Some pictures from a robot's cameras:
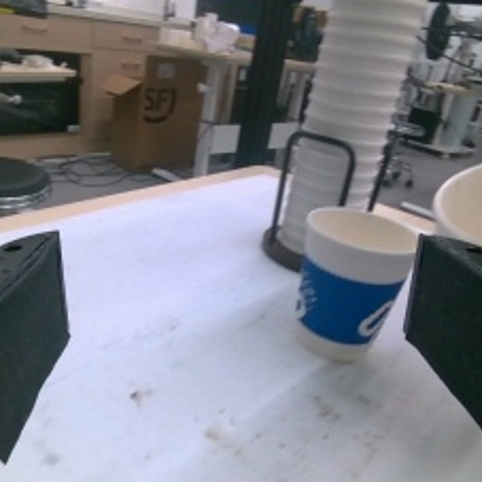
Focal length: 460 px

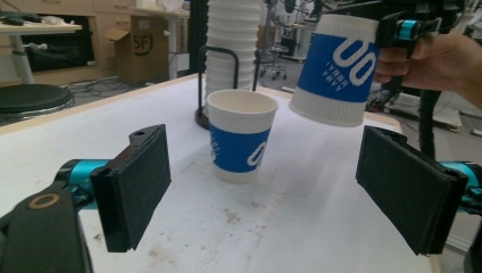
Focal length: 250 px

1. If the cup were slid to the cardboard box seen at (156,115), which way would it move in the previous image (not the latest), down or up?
up
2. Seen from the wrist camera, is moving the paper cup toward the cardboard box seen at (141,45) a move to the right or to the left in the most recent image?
left
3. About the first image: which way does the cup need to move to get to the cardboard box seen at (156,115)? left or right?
left
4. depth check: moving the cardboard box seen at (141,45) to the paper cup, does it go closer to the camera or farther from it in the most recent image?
closer
